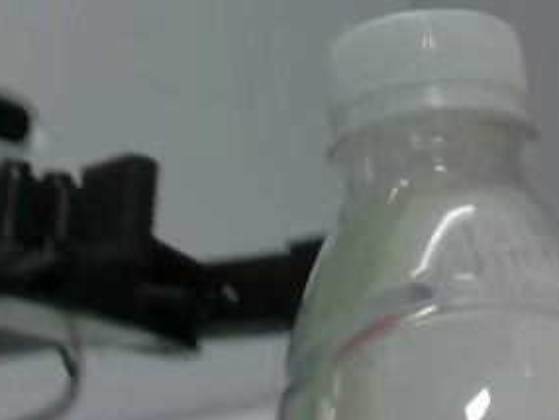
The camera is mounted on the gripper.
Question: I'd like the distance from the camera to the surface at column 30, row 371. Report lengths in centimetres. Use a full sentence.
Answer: In this image, the depth of the surface at column 30, row 371 is roughly 82.8 cm.

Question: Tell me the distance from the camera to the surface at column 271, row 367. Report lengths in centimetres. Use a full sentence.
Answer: The camera is separated from the surface at column 271, row 367 by 89.6 cm.

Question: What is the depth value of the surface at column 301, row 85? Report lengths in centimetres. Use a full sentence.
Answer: The depth of the surface at column 301, row 85 is 86.7 cm.

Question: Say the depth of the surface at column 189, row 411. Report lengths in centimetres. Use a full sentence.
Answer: In this image, the depth of the surface at column 189, row 411 is roughly 87.7 cm.

